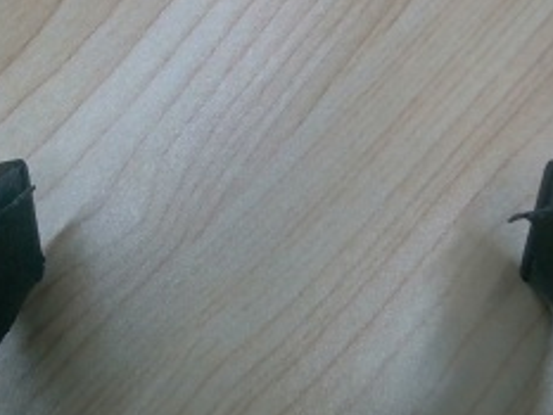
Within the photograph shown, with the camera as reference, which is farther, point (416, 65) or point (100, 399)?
point (416, 65)

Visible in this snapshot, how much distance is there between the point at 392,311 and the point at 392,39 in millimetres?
64

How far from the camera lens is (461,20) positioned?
125 mm

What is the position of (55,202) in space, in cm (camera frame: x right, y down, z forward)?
(-4.4, -0.1, 10.1)

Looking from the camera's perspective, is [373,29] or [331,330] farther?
[373,29]

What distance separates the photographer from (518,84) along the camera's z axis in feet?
0.391

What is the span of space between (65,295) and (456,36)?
10.4 cm

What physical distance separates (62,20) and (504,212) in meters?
0.107

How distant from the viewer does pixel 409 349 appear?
0.095m

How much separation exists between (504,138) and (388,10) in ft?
0.134

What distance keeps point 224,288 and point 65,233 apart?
0.033m

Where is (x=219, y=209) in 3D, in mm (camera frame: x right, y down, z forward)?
(-12, 0, 103)

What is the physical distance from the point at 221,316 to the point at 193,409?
0.054 ft

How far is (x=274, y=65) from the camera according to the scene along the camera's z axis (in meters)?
0.116

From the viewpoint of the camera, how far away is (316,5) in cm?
12.3

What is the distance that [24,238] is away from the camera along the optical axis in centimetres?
7.9

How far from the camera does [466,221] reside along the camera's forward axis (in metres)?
0.106

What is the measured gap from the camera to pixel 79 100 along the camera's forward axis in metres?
0.110

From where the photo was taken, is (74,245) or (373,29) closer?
(74,245)

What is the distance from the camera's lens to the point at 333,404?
9.1cm

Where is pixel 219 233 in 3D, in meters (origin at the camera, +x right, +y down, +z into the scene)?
(-0.011, 0.005, 0.101)
